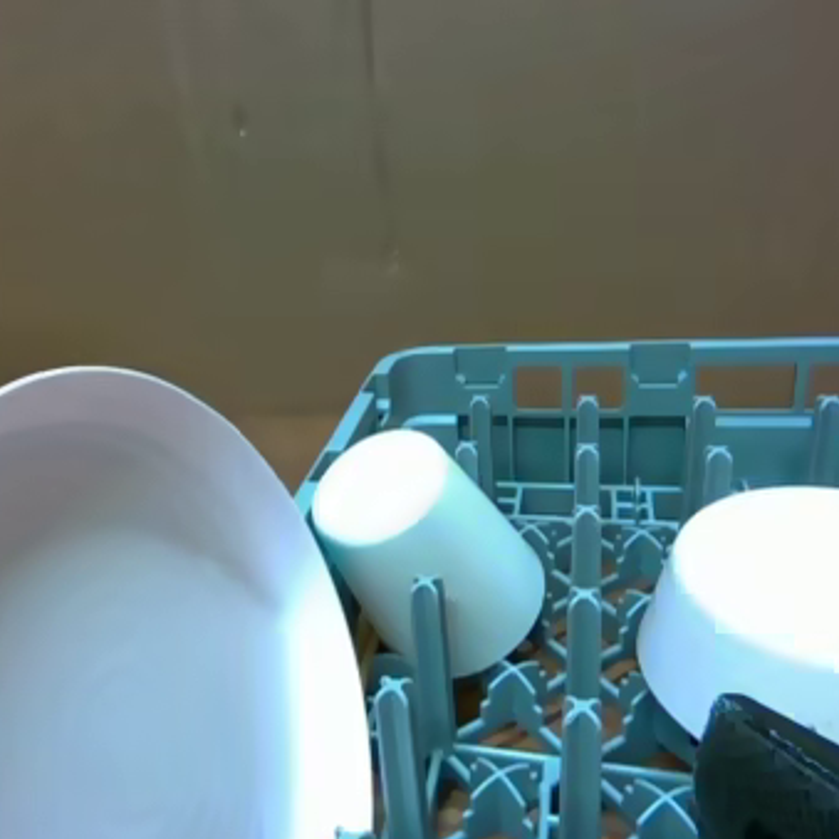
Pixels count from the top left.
Closer to the jaws, the cup or is it the plate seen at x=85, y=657?
The plate
Still short of the bowl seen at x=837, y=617 after the jaws advance 0.05 m straight ahead?
Yes
How far sideways must you move the gripper to be aligned with the bowl?
0.155 m right
